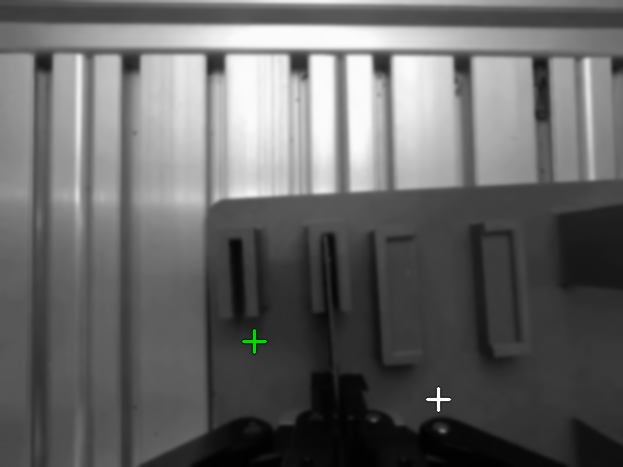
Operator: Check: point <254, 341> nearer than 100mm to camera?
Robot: no
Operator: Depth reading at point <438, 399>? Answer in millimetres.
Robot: The estimated depth of point <438, 399> from the camera is 172mm.
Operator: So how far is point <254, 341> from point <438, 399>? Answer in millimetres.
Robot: The distance separating point <254, 341> and point <438, 399> is roughly 86mm.
